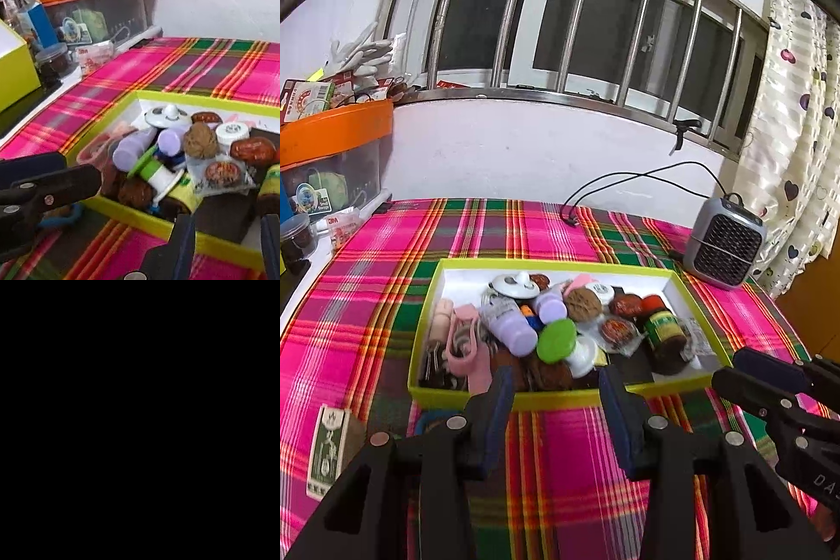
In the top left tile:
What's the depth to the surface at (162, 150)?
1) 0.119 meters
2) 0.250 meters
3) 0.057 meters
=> 2
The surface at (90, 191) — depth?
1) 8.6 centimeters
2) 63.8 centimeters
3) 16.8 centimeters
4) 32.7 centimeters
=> 3
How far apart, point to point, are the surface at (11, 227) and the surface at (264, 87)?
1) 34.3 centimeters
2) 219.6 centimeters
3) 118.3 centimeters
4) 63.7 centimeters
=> 1
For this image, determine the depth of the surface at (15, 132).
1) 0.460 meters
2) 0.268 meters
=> 1
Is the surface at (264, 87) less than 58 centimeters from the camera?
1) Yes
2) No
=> 1
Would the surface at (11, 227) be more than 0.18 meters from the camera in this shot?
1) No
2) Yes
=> 1
